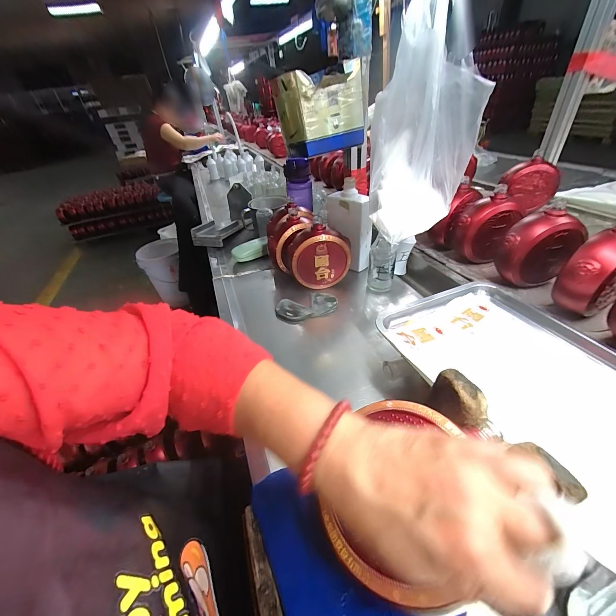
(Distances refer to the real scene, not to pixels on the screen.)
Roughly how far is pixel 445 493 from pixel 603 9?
1201mm

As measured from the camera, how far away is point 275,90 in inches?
22.31

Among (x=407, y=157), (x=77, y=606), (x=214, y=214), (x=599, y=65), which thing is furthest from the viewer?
(x=214, y=214)

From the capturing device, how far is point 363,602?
8.03 inches

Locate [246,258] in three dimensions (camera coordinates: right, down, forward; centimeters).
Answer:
(-17.2, -13.9, 77.9)

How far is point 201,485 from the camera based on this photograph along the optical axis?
1.327ft

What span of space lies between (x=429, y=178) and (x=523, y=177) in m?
0.509

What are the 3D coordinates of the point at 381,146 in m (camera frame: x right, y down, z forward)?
(0.114, -0.252, 0.433)

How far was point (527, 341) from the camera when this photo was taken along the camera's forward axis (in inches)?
16.26

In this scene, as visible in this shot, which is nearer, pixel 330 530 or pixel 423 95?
pixel 330 530

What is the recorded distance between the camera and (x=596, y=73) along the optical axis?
768 millimetres

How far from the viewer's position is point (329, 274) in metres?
0.629

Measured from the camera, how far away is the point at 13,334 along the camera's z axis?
0.576ft

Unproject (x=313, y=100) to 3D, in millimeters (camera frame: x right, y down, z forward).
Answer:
(10, -387, 517)

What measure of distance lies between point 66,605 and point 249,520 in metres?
0.149

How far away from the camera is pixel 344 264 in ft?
2.072

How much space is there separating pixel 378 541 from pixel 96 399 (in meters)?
0.212

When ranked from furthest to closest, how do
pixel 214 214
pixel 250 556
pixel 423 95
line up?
pixel 214 214
pixel 423 95
pixel 250 556

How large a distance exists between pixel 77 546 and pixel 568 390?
0.506 meters

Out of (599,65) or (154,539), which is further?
(599,65)

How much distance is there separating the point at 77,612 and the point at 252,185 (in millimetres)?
1212

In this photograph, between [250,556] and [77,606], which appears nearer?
[77,606]

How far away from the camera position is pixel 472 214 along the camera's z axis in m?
0.572
